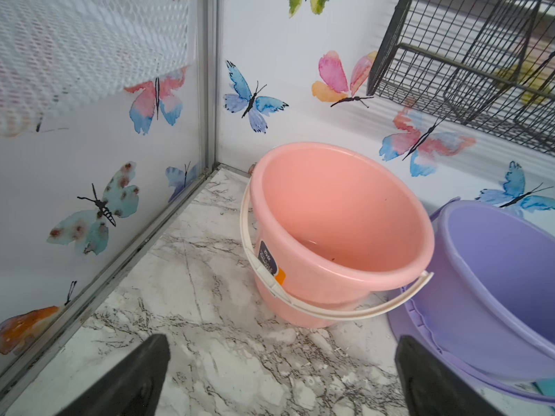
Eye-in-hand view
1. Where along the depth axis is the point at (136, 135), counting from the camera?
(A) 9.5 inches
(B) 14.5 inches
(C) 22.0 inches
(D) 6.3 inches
B
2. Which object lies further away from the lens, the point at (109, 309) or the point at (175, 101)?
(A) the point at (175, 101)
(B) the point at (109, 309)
A
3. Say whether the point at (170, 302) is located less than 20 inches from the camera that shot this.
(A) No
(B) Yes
B
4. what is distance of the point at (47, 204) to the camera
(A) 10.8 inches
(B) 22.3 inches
A
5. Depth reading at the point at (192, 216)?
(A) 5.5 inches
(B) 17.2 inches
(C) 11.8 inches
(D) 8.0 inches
B
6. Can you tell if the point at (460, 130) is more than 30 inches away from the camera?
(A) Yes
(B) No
B
